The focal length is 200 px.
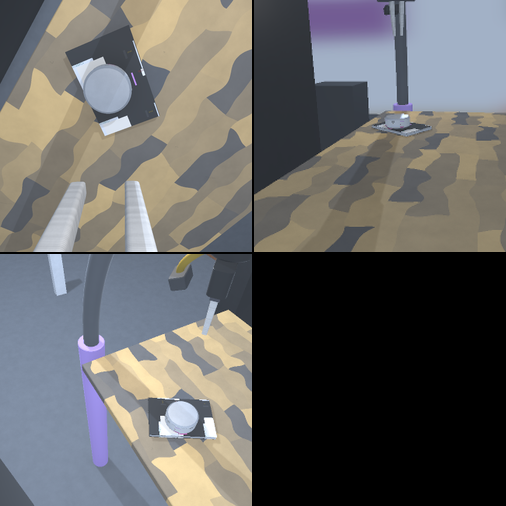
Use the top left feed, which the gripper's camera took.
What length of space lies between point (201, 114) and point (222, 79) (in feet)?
0.255

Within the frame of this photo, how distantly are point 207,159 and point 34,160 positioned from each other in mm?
393

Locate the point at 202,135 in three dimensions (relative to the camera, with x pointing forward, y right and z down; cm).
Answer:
(43.1, 16.8, 2.2)

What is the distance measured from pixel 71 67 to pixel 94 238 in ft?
1.481

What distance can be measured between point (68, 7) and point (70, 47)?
0.202ft

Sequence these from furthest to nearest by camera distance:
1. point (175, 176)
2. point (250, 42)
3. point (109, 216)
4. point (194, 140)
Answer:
point (109, 216) > point (175, 176) > point (194, 140) > point (250, 42)

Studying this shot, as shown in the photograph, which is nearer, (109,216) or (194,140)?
(194,140)

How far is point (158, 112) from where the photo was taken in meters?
0.408

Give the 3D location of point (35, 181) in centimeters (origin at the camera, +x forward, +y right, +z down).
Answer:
(46.5, -21.2, 13.1)

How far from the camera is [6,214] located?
0.500 m

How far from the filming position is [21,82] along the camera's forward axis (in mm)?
377

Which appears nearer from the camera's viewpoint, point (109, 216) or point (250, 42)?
point (250, 42)

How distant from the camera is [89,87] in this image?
1.109ft

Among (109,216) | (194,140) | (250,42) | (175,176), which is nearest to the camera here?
(250,42)

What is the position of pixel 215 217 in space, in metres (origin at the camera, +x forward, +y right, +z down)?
(0.524, 0.238, 0.244)

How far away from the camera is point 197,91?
0.393 m

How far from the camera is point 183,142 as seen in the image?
17.15 inches

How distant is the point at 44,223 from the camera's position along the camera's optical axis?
51.6 centimetres

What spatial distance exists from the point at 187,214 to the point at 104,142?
30.0 centimetres

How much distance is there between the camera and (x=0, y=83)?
49.96 inches

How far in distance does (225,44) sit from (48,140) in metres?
0.398

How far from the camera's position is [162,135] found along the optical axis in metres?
0.427
